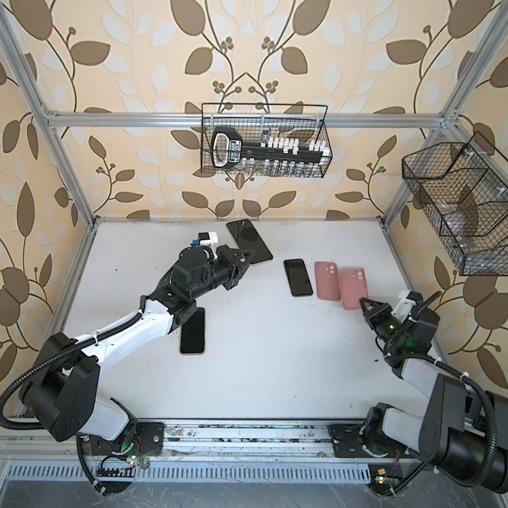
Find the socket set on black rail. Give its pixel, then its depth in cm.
(228, 148), 84.5 cm
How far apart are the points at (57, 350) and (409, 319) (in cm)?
68.6
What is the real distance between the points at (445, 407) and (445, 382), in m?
0.03
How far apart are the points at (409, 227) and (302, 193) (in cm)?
41.5
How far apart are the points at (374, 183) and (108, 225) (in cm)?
101.3
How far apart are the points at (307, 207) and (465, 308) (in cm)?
58.9
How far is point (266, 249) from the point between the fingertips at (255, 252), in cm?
3.3
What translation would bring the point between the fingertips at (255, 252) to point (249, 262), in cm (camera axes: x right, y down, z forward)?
-1.9, 2.2, -3.7
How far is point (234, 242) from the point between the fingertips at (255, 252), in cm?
5.9
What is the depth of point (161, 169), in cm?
109.1
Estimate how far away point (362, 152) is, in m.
1.03
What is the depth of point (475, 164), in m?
0.79
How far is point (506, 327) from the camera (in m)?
0.75
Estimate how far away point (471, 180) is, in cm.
80.4
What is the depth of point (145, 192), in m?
1.17
